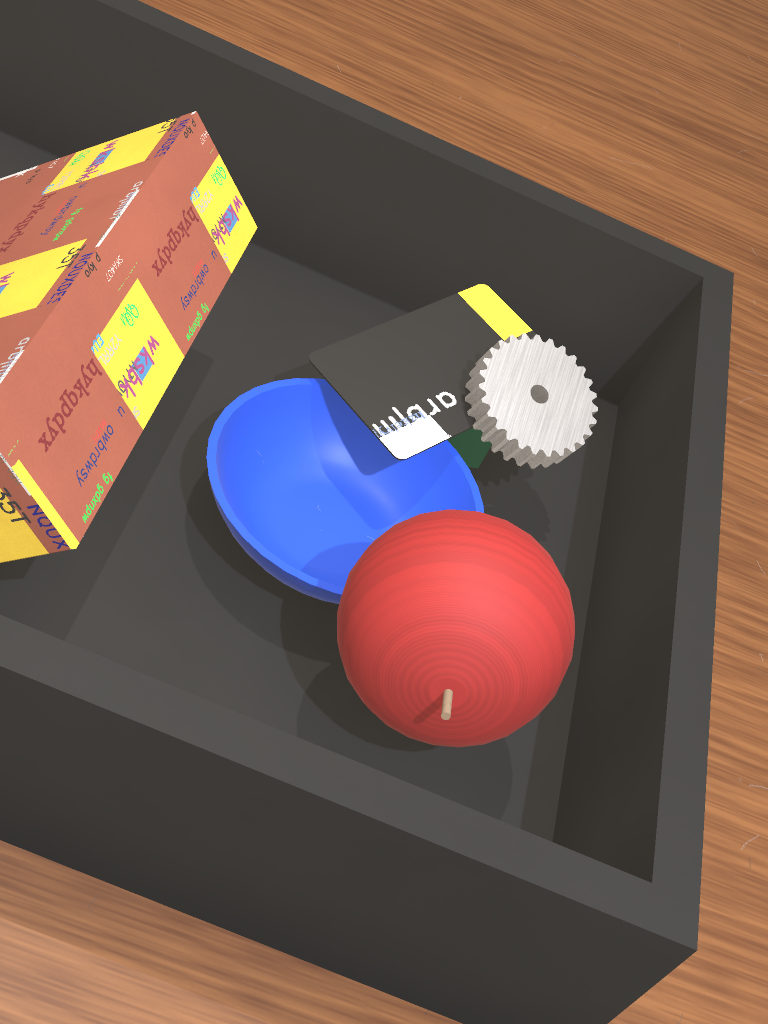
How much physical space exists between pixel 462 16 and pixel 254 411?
41.3 cm

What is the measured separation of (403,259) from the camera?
0.54m

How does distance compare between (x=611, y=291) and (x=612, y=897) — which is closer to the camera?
(x=612, y=897)

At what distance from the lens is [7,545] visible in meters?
0.35

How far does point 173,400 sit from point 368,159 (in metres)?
0.13

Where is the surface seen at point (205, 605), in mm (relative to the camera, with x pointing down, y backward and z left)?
(30, -421, 57)

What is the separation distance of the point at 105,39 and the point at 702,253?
0.33 m

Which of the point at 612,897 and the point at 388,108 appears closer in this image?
the point at 612,897

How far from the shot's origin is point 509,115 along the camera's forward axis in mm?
709

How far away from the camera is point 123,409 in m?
0.37

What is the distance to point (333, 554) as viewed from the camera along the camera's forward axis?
448 millimetres

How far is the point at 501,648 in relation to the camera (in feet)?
1.16

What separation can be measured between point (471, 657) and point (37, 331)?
142 mm

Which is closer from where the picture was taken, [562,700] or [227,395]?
[562,700]

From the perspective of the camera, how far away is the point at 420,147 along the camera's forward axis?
0.51 meters

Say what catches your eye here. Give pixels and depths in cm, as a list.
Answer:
- gear [531,401]: 45.9 cm
- bowl [319,483]: 46.8 cm

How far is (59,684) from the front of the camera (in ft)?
0.98

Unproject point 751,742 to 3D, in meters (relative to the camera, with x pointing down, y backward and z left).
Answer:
(0.081, -0.469, -0.130)
